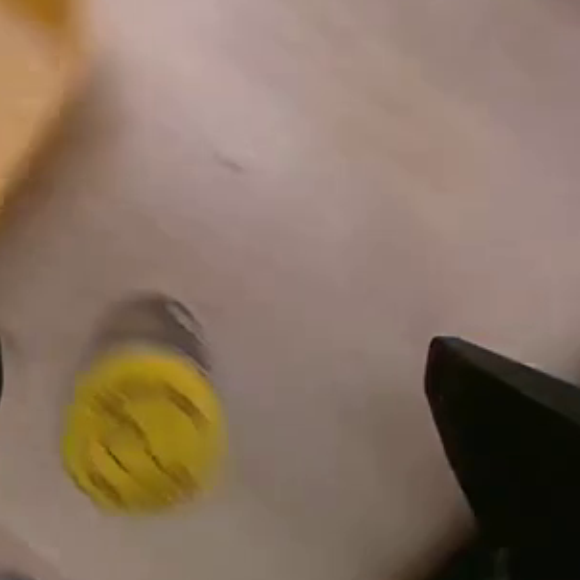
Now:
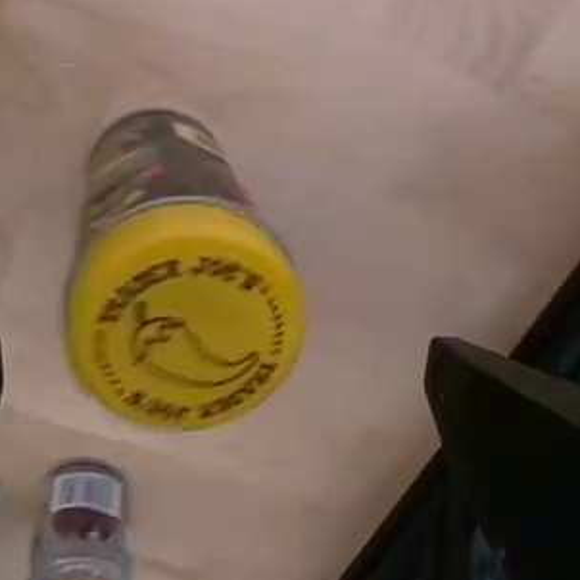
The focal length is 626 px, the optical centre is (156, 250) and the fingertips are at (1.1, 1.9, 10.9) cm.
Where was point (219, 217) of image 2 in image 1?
[184, 363]
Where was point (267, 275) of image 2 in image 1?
[203, 409]
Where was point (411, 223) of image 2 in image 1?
[342, 444]
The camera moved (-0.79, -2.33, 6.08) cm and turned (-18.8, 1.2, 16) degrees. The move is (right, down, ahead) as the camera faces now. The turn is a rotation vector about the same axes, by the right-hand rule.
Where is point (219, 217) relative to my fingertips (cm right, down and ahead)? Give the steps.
Match in image 1: (184, 363)
Lens distortion: small
Corrected for the turn = (184, 363) rotated by (18.8, -1.2, -16) degrees = (172, 148)
Disparity in y = 148 - 217 = -69 px
Pixels from centre = 148 - 250 = -102 px
Depth = (focal length · move down - pixels from centre · move ahead) / disparity = (626 · (-2.33) - (-102) · 6.08) / (-69) = (-1458.58 - (-620.16)) / (-69) = -838.42 / (-69) = 12.2 cm
Right of the camera = (x - centre x) · depth / focal length = (219 - 156) · 12.2 / 626 = 1.2 cm
Down from the camera = (y - centre y) · depth / focal length = (217 - 250) · 12.2 / 626 = -0.6 cm
Offset = (right, down, depth) - fingertips = (1.2, -0.6, 12.2) - (1.1, 1.9, 10.9) = (0.1, -2.5, 1.3) cm
Is that point where the fingertips would close? no
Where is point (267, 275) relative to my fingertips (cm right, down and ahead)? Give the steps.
Match in image 1: (203, 409)
Lens distortion: small
Corrected for the turn = (203, 409) rotated by (18.8, -1.2, -16) degrees = (202, 186)
Disparity in y = 186 - 275 = -89 px
Pixels from centre = 186 - 250 = -64 px
Depth = (focal length · move down - pixels from centre · move ahead) / disparity = (626 · (-2.33) - (-64) · 6.08) / (-89) = (-1458.58 - (-389.12)) / (-89) = -1069.46 / (-89) = 12.0 cm
Right of the camera = (x - centre x) · depth / focal length = (267 - 156) · 12.0 / 626 = 2.1 cm
Down from the camera = (y - centre y) · depth / focal length = (275 - 250) · 12.0 / 626 = 0.5 cm
Offset = (right, down, depth) - fingertips = (2.1, 0.5, 12.0) - (1.1, 1.9, 10.9) = (1.0, -1.4, 1.1) cm
Is that point where the fingertips would close? maybe
